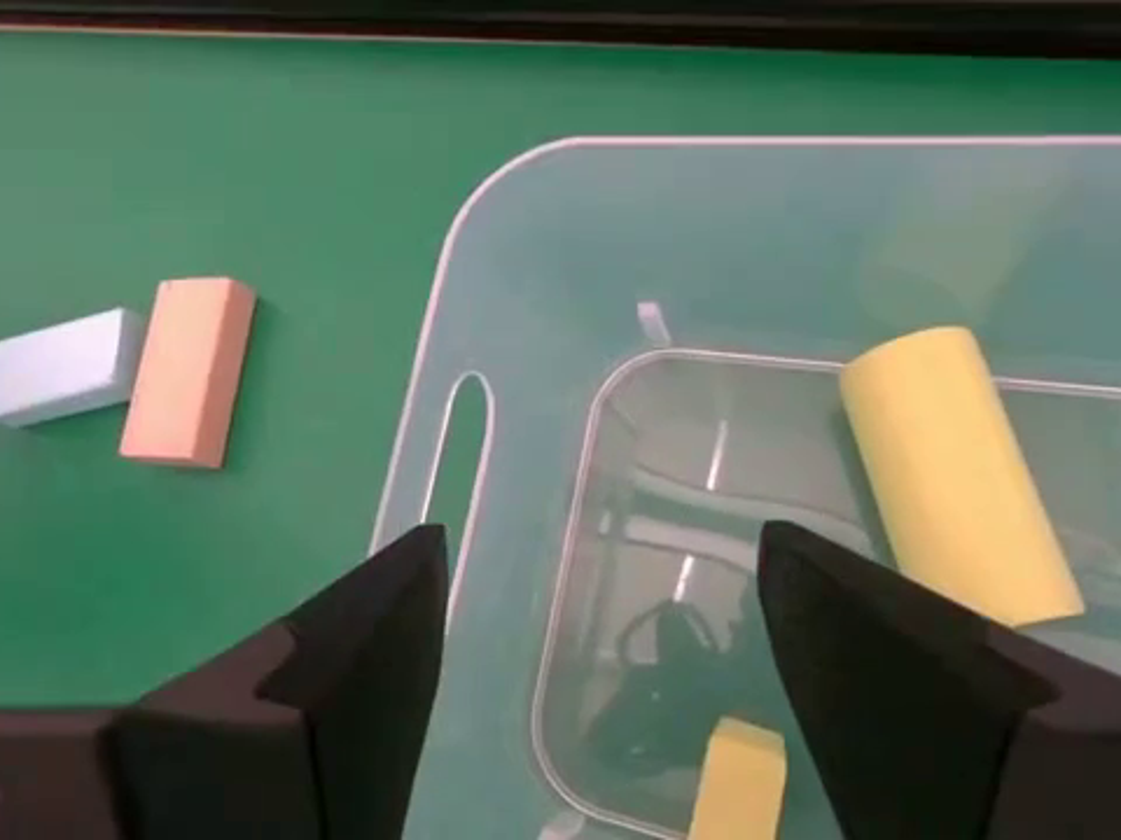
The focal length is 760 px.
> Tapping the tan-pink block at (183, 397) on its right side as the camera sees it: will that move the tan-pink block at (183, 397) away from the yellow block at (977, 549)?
yes
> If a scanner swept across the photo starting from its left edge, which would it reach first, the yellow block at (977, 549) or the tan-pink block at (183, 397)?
the tan-pink block
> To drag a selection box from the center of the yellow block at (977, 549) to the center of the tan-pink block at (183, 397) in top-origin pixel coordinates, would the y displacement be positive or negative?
negative
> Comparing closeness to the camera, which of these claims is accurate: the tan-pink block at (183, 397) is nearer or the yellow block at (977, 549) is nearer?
the yellow block is nearer
